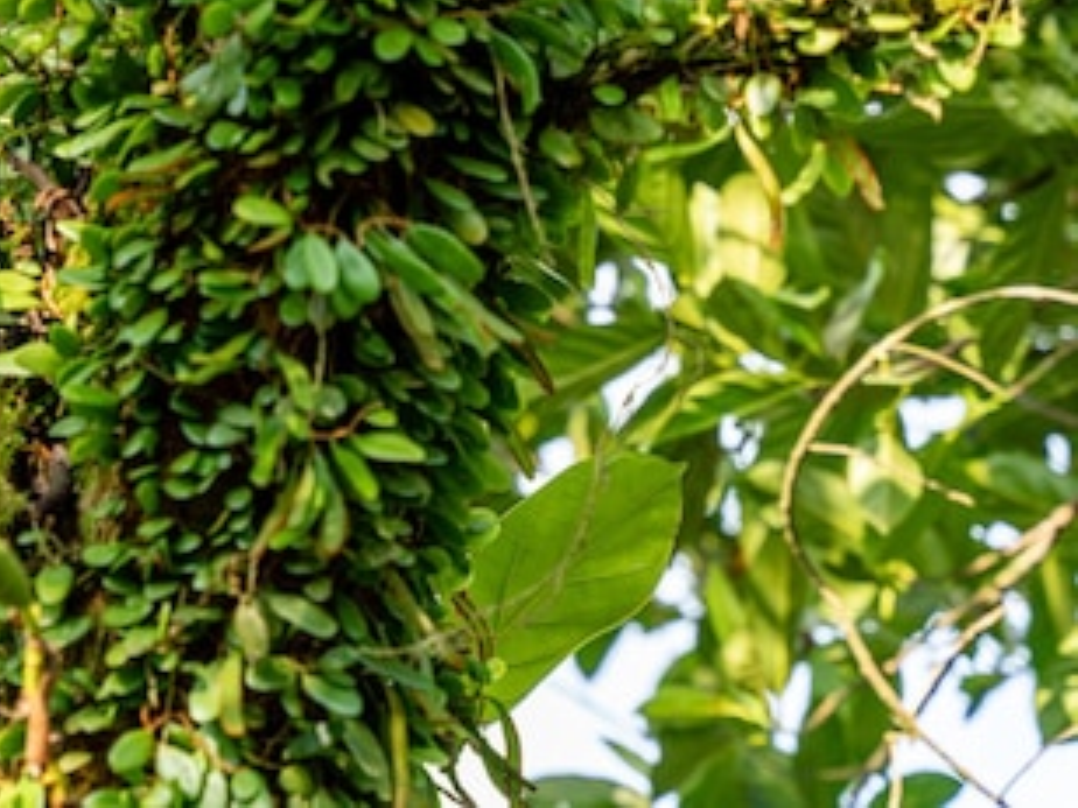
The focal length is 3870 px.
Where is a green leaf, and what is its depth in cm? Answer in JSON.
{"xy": [575, 564], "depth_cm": 197.7}
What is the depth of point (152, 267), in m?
1.629
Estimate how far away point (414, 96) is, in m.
1.624
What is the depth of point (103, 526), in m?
1.624
